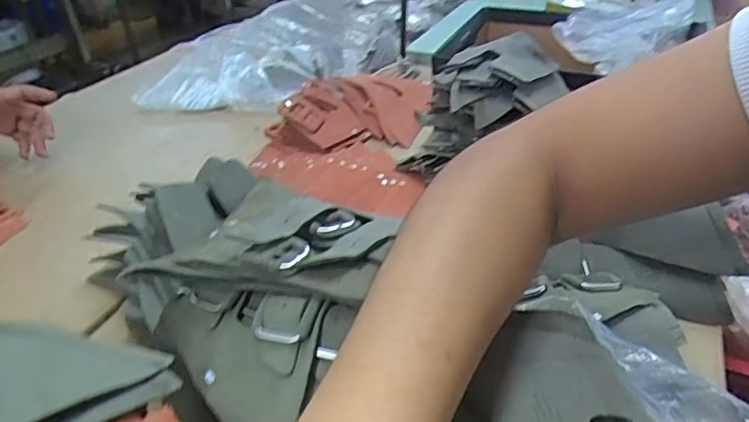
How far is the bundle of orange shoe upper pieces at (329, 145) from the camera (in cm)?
75.7
